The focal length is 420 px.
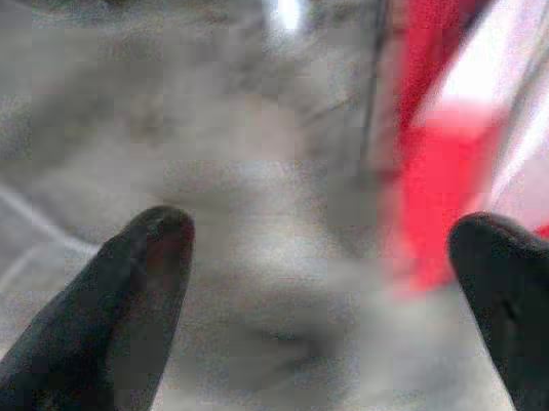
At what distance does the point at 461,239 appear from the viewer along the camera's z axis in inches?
3.72

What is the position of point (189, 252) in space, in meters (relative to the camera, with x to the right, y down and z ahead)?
(-0.020, 0.011, 0.101)

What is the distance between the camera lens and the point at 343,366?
0.810 meters

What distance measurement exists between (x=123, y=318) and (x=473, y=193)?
498 mm

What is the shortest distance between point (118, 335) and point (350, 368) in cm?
82.0

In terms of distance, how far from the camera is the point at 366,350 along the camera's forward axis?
0.822 m

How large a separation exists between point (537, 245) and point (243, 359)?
83.2 cm

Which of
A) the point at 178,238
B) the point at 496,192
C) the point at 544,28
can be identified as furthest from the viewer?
the point at 496,192

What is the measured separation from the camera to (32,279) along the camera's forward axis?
94.3cm

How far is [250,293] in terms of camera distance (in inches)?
36.20

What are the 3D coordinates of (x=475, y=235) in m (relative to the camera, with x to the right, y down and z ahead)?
(0.043, 0.006, 0.087)

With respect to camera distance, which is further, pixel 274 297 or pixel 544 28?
pixel 274 297

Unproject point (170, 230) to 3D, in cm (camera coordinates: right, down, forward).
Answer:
(-2.1, 0.5, 8.6)

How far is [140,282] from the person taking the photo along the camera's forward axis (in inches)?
2.71

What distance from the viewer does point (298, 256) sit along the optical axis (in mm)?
969

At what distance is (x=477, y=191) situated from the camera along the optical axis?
486 mm

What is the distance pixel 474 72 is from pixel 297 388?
648 mm

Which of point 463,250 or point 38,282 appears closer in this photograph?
point 463,250

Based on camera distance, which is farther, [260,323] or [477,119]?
[260,323]

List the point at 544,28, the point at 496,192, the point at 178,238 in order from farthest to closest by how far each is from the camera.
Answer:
the point at 496,192 → the point at 544,28 → the point at 178,238

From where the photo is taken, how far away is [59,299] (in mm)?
65

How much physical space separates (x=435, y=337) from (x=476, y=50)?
0.614 m

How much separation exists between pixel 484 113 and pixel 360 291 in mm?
558
